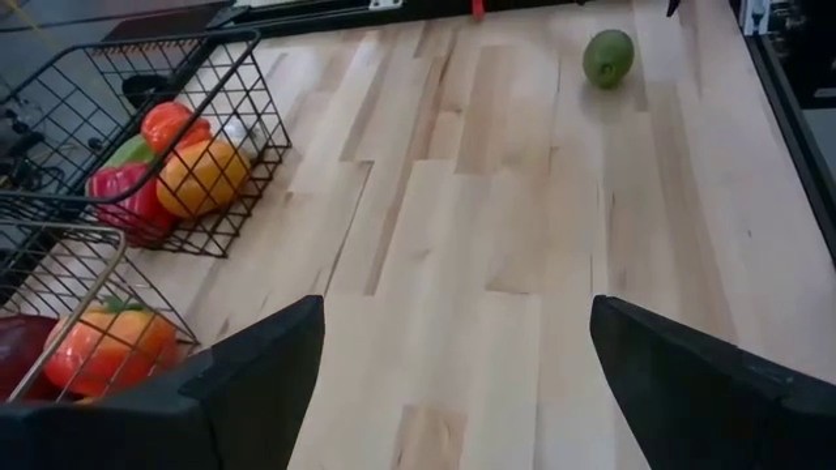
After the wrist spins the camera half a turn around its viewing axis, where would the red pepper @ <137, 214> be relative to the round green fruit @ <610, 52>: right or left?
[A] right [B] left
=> [A] right
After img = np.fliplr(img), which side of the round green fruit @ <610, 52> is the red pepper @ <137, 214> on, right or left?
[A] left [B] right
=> [B] right
